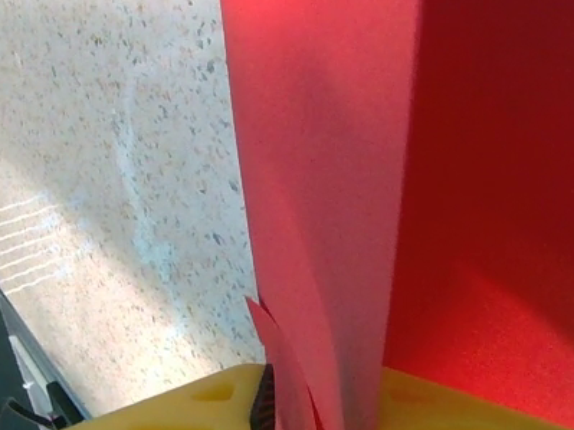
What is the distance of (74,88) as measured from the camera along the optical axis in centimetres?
24.9

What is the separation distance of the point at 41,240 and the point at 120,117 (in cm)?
22.7

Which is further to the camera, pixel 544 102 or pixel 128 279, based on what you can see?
pixel 128 279

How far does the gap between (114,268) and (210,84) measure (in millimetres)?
161

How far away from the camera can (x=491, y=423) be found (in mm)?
70

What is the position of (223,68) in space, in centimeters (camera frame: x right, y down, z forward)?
(-1.7, -4.0, 15.1)

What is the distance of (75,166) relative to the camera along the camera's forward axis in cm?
28.4

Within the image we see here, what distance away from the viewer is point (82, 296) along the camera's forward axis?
365 millimetres

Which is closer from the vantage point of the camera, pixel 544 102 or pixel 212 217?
pixel 544 102

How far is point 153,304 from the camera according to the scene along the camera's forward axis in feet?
0.854

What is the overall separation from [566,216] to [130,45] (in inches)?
6.20

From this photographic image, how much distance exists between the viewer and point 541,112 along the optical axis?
0.221 feet

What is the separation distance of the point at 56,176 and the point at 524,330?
288 mm

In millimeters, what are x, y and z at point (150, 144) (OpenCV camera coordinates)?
(-50, -26, 205)

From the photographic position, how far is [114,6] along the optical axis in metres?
0.190

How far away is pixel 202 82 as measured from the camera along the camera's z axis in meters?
0.162

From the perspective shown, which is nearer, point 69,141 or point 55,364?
point 69,141
